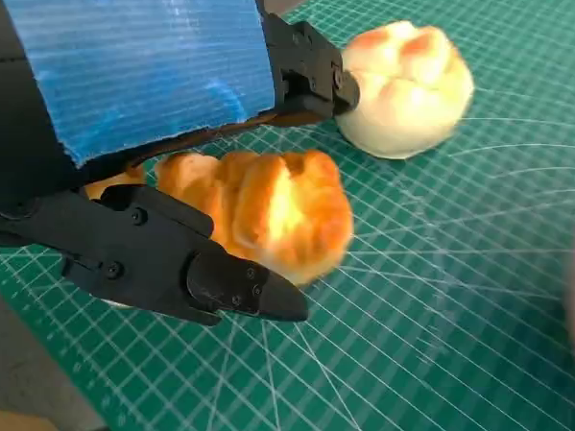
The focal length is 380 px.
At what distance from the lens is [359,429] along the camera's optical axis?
0.13 m

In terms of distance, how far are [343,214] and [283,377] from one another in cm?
6.4

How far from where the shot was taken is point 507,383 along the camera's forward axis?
13.5 centimetres

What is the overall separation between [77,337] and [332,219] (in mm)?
110

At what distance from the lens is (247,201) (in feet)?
0.45

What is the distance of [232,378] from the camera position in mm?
137

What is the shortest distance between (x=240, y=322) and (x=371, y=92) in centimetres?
11.7

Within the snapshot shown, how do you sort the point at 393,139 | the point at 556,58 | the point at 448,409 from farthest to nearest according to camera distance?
the point at 556,58, the point at 393,139, the point at 448,409

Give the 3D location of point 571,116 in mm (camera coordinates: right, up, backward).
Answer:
(165, 57, -218)

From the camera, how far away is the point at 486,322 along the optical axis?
148mm

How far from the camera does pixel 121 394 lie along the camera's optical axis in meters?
0.13

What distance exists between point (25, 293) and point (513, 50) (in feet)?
1.04

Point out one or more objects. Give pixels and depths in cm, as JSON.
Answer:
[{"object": "pale round bun", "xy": [404, 88], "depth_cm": 17.1}, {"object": "golden bread roll", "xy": [266, 211], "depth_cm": 13.2}]

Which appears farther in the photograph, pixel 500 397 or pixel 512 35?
pixel 512 35

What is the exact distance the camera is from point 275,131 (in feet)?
0.69

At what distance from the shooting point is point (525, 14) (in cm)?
28.4

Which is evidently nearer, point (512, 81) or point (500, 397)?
point (500, 397)

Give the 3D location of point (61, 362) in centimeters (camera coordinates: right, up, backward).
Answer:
(-8.6, -5.6, -14.1)
